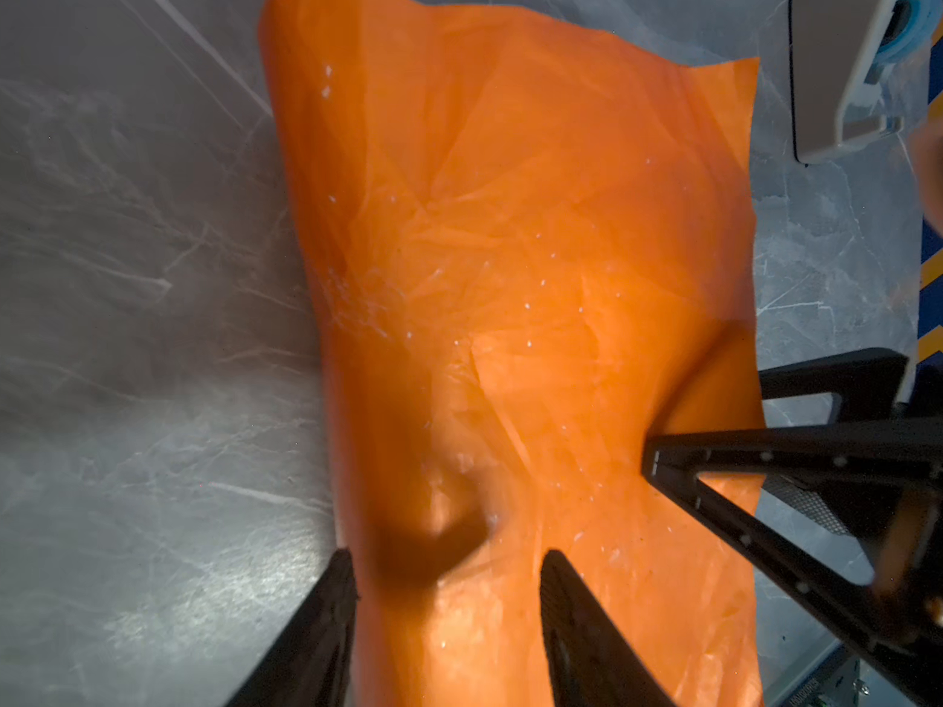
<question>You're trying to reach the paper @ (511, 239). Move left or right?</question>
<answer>right</answer>
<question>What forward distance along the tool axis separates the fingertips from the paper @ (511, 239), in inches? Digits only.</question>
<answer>1.7</answer>
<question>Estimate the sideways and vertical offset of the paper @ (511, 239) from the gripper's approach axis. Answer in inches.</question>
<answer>right: 0.7, up: 2.5</answer>
